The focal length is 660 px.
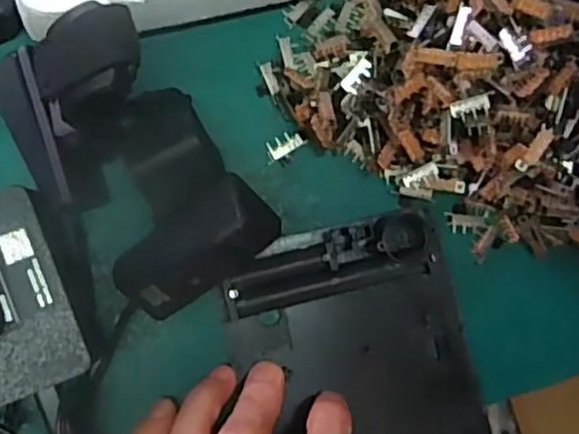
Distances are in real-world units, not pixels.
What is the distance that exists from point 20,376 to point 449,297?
0.635 ft

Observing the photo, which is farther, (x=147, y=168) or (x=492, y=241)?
(x=492, y=241)

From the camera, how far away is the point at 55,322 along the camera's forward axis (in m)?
0.239

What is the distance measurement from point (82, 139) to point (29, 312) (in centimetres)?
7.1

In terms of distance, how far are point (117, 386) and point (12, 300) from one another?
71mm

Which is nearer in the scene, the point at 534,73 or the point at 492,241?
the point at 534,73

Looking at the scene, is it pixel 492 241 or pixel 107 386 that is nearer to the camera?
pixel 107 386

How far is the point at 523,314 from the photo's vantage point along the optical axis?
1.077ft

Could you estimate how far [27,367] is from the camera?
0.236 meters

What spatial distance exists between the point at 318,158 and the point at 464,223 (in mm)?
76

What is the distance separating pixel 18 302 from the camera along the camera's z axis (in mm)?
238

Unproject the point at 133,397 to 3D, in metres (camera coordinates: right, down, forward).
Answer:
(-0.070, 0.080, 0.288)

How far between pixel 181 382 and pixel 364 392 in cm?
8.4

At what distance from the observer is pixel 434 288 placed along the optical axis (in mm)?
317

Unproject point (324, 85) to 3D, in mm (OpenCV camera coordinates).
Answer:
(15, -61, 307)

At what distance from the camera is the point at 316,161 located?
315 millimetres

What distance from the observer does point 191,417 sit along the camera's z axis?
0.266 metres

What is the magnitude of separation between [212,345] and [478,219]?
13.9 centimetres

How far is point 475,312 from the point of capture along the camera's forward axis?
0.322m

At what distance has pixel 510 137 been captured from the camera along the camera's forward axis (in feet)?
0.988

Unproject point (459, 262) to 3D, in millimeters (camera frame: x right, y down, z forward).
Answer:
(79, 21, 321)
